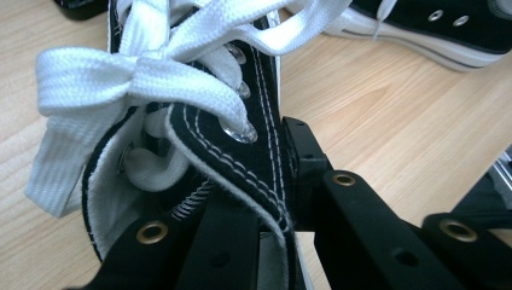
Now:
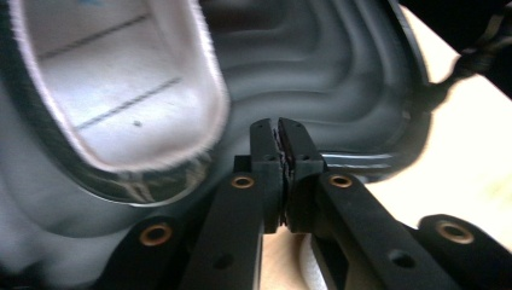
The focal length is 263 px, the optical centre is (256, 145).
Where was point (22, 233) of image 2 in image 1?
out of view
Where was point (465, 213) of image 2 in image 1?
out of view
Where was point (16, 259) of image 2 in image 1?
out of view
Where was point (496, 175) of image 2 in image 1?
out of view
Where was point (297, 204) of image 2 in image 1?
on the gripper
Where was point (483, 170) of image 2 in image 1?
out of view
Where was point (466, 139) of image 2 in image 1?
out of view
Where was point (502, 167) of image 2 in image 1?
out of view
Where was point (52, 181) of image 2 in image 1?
out of view
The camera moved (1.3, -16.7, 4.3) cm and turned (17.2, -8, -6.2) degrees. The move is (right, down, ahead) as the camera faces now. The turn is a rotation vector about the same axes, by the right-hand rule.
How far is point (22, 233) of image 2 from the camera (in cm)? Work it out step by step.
Same point in image 1: out of view, so can't triangulate
Depth ≈ 16.7 cm
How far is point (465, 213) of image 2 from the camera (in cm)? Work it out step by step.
Same point in image 1: out of view, so can't triangulate
Depth ≈ 26.7 cm
